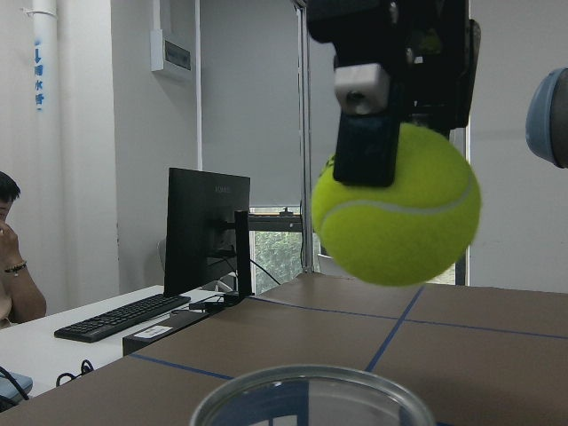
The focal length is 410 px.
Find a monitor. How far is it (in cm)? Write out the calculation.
Pixel: (208, 248)
Endpoints: (208, 282), (212, 172)
Size in the image = √((212 − 208)² + (282 − 172)²) = 110 px
Real size ≈ 31.2 cm
Depth = focal length × real size ÷ size in the image = 410 × 31.2 ÷ 110 = 116.3 cm
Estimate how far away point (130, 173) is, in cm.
234.6
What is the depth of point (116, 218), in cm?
225.7
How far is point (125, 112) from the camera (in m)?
2.325
